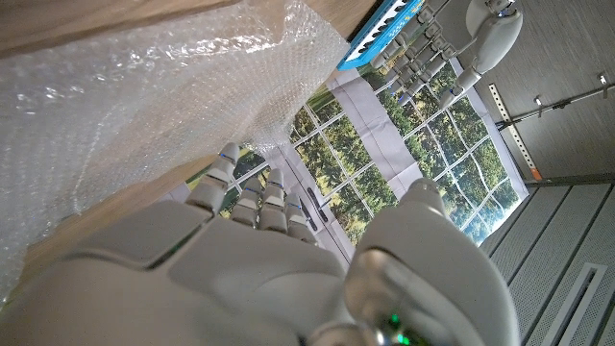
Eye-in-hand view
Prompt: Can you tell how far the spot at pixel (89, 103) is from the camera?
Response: 16.2 cm

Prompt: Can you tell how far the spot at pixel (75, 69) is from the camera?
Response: 14.3 cm

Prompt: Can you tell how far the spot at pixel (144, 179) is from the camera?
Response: 40.0 cm

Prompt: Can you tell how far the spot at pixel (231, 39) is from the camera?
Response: 19.8 cm

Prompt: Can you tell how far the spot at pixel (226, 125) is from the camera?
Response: 46.0 cm

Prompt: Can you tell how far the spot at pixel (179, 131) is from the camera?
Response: 33.9 cm

